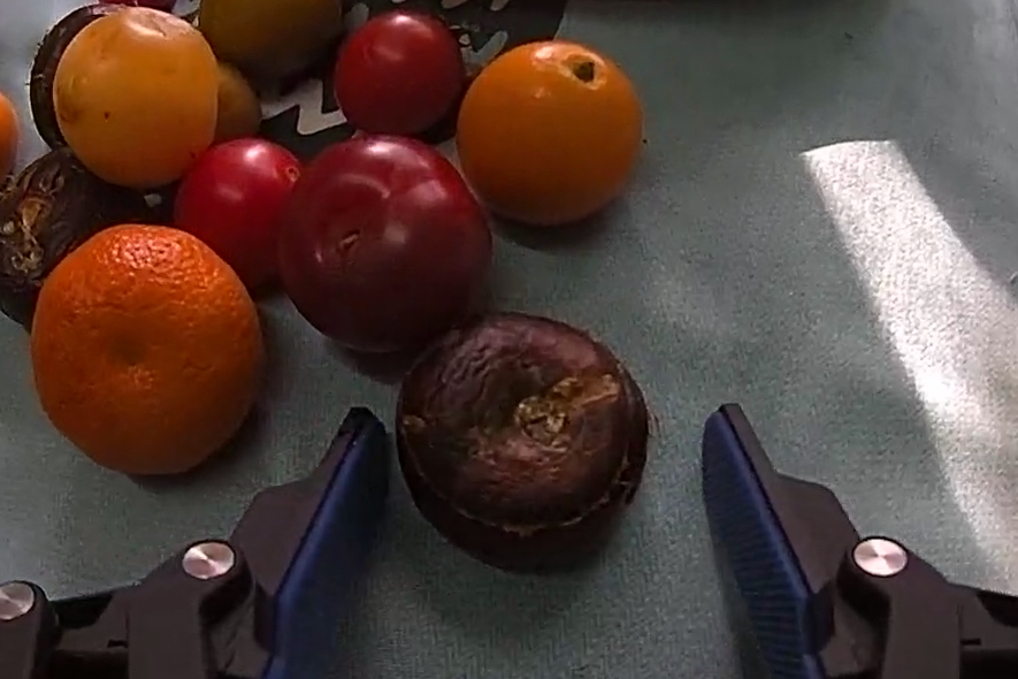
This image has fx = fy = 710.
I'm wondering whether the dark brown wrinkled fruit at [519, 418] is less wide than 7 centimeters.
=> yes
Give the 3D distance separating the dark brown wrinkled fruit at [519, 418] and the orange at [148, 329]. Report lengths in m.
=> About 0.061 meters.
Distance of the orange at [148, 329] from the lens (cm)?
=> I'd estimate 10.0 centimeters.
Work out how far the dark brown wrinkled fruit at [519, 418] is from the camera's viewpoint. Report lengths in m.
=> Close to 0.108 meters.
